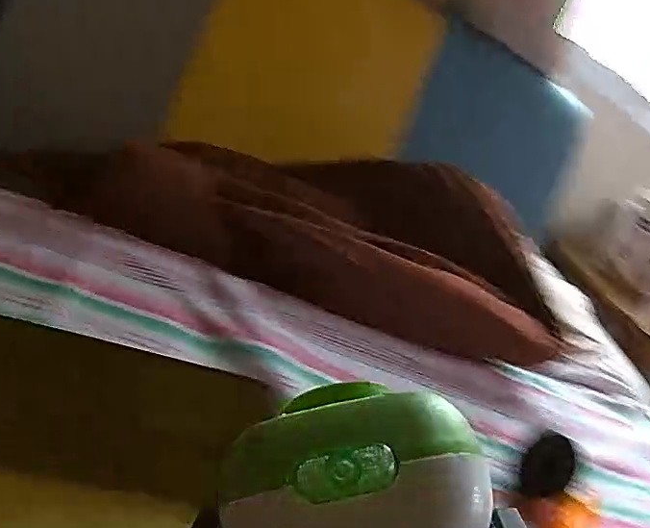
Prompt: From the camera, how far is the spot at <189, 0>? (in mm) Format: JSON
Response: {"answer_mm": 906}

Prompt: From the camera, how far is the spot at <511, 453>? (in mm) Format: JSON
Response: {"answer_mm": 451}

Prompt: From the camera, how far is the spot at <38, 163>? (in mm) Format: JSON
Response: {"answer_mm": 921}

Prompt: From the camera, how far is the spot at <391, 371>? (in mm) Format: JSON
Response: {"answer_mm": 481}

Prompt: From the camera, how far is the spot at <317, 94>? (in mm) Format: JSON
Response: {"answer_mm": 982}

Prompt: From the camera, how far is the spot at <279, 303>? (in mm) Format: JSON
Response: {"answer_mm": 498}

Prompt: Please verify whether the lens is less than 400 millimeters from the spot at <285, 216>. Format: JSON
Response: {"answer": false}

